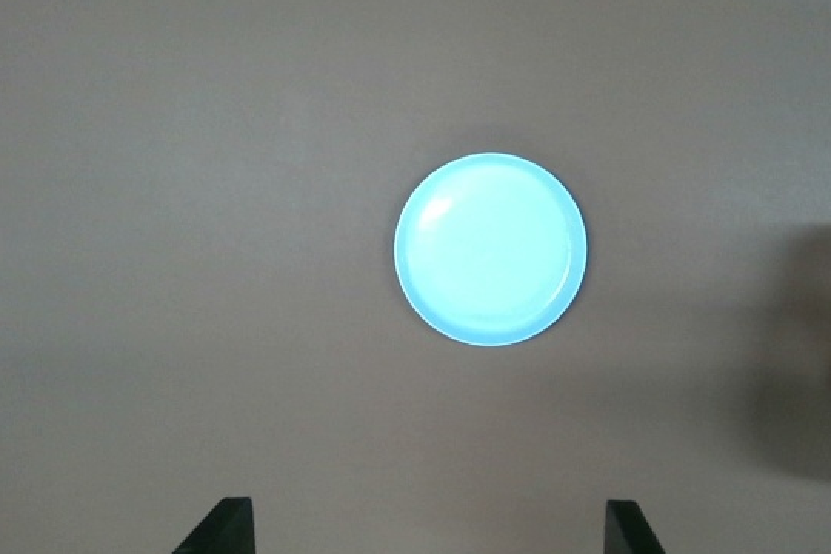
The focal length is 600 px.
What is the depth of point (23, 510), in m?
0.658
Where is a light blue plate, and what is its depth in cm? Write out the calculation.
Position in the image: (490, 246)
Edges: (394, 250), (585, 250)
Apparent span = 585 - 394 = 191 px
Real span ≈ 18.5 cm
Depth = focal length · real span / apparent span = 600 · 18.5 / 191 = 58.1 cm
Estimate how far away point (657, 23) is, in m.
0.562
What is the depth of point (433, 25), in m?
0.573
